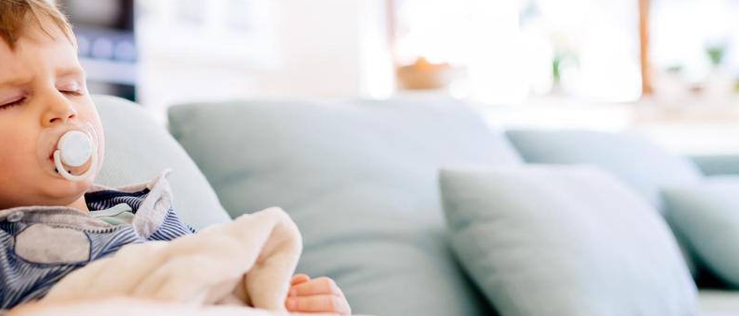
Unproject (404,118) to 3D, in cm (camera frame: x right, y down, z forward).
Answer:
(6, -7, 190)

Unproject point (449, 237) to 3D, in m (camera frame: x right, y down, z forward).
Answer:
(0.13, 0.13, 1.69)

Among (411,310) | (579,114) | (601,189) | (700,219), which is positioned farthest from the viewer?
(579,114)

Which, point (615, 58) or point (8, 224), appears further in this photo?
point (615, 58)

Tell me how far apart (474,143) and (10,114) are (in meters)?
1.11

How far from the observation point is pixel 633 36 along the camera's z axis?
5.92m

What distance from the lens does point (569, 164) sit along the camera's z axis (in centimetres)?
241

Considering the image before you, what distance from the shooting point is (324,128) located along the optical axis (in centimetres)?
171

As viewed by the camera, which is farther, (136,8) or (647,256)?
(136,8)

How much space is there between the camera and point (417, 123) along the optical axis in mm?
1912

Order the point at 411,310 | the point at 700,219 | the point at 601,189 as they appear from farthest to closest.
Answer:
1. the point at 700,219
2. the point at 601,189
3. the point at 411,310

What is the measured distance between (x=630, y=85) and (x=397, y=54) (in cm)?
152

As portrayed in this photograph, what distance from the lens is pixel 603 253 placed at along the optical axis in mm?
1649

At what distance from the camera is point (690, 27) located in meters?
5.77

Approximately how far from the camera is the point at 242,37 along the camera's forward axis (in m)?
5.95

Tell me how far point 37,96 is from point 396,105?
967 mm

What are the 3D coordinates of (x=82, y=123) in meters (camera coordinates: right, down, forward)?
(-0.30, -0.04, 1.07)

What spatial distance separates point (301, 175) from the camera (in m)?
1.63

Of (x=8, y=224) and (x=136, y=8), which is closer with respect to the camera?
(x=8, y=224)

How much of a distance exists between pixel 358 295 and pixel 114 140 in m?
0.45

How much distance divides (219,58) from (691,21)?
2622mm

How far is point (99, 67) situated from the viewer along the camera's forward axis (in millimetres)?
4237

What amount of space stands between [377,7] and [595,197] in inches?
192
